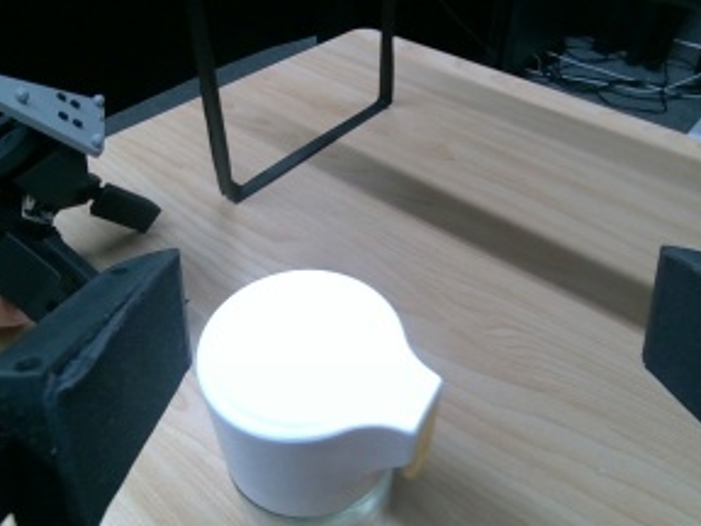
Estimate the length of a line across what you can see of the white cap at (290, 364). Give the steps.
Physical size ≈ 8.0 cm
Edge pixels: (240, 291), (383, 497)
Apparent size = √((383 − 240)² + (497 − 291)²) = 251 px
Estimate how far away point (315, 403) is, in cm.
13.0
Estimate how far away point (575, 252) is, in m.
0.362
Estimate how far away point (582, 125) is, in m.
0.490
